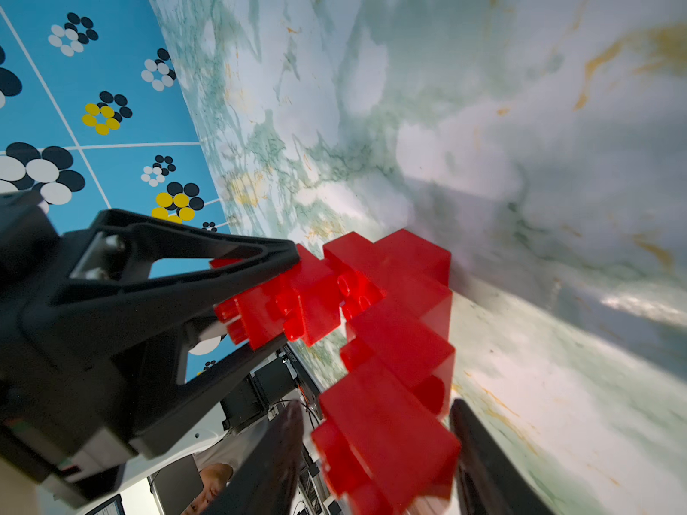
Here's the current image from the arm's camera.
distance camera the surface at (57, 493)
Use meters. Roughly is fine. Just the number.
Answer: 0.12
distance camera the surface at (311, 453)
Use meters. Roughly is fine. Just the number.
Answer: 0.68
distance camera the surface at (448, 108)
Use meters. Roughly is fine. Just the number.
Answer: 0.10
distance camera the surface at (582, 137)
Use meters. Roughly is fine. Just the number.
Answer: 0.07
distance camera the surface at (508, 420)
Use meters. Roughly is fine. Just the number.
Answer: 0.12
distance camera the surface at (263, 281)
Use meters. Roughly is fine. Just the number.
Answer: 0.13
